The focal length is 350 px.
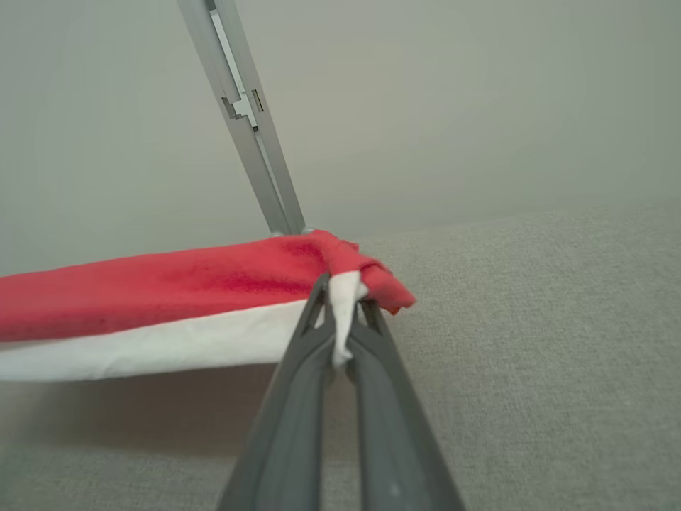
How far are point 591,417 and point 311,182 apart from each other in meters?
0.54

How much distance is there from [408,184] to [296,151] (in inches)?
8.11

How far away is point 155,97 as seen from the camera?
580mm

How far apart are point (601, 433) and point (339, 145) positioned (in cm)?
52.4

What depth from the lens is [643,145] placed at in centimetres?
54.6

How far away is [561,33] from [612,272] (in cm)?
40.4

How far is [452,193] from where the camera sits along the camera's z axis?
62.2cm

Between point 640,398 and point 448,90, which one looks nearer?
point 640,398

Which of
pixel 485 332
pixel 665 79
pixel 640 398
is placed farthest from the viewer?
pixel 665 79

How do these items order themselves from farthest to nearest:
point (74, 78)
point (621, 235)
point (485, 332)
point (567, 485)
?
point (74, 78) > point (621, 235) > point (485, 332) > point (567, 485)

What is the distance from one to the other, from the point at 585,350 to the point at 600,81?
490 mm

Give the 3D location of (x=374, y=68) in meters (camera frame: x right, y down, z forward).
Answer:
(0.051, -0.281, 0.525)

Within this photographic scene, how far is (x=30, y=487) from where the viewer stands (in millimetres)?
191

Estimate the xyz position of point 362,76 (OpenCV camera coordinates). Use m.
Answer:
(0.033, -0.273, 0.533)

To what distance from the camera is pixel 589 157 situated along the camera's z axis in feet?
1.85

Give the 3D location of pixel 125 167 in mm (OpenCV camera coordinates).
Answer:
(-419, -171, 661)

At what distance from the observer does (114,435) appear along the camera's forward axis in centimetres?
21.1

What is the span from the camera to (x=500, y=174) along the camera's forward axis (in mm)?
595

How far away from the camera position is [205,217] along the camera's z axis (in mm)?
706

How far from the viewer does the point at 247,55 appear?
533mm

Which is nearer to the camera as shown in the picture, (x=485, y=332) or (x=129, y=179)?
(x=485, y=332)

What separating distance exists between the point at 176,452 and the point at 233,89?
0.54m

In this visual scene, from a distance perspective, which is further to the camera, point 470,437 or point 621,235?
point 621,235
